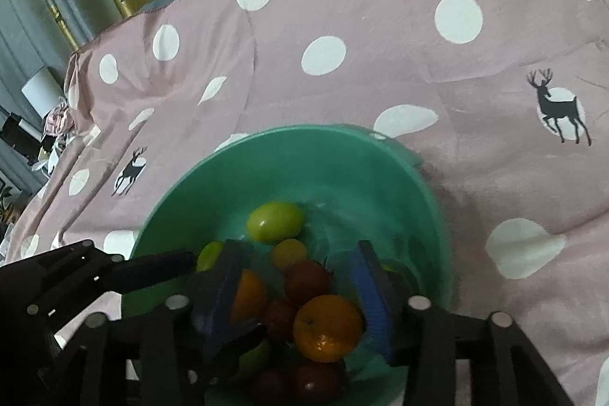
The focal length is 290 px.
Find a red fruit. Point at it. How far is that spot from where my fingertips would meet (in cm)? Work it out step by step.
Where the fingertips would meet: pixel (303, 254), depth ≈ 12.9 cm
Red fruit: pixel (308, 280), depth ≈ 18.4 cm
Forward = object depth - fingertip depth = 18.4 - 12.9 = 5.5 cm
Right of the fingertips ≈ 0.4 cm
Down from the fingertips ≈ 3.3 cm
Straight-line distance = √(forward² + right² + down²) = √(5.5² + 0.4² + 3.3²) = 6.4 cm
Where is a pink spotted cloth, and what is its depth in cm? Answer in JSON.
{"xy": [414, 22], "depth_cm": 33.0}
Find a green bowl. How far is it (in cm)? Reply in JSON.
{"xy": [357, 184], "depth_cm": 20.3}
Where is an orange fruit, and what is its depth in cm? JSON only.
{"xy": [328, 327], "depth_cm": 14.6}
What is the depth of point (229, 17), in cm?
43.8
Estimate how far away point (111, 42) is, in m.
0.498
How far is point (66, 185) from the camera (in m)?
0.468
